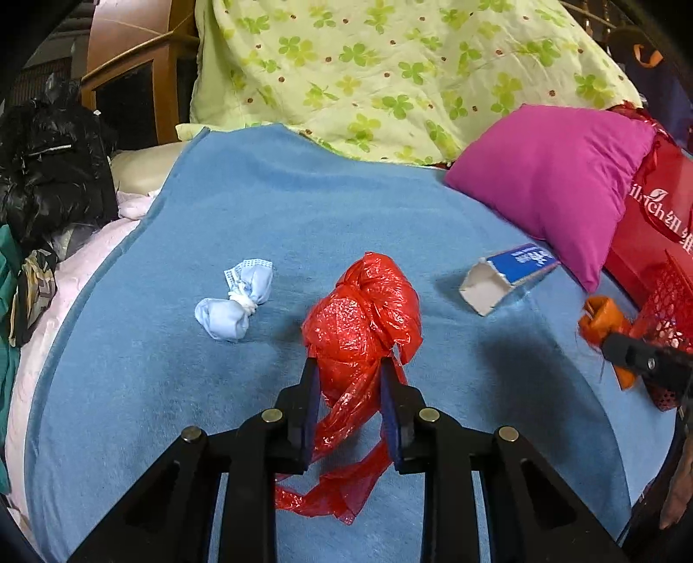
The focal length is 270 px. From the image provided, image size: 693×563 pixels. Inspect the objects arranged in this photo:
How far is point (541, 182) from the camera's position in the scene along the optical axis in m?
0.302

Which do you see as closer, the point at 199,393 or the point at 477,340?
the point at 199,393

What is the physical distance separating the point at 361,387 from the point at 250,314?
4.75 inches

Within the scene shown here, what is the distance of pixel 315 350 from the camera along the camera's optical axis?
119mm

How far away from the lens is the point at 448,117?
2.242 feet

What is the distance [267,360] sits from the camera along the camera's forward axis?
18.3 centimetres

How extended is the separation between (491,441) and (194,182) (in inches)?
20.66

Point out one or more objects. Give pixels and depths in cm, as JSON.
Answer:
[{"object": "shared blue blanket", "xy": [302, 208], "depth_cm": 35.7}]

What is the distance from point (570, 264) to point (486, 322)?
9.50 inches

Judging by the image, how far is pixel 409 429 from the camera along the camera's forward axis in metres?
0.072

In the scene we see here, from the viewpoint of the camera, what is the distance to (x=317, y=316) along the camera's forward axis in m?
0.122

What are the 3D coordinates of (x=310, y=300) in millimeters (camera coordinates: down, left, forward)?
(3, 31, 230)

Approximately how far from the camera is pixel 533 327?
214mm

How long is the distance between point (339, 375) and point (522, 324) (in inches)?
7.97

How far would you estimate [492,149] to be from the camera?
382mm

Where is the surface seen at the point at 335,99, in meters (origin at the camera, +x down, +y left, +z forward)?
(-0.589, 0.030, 0.627)

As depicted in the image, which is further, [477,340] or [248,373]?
[477,340]

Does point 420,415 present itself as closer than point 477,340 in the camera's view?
Yes
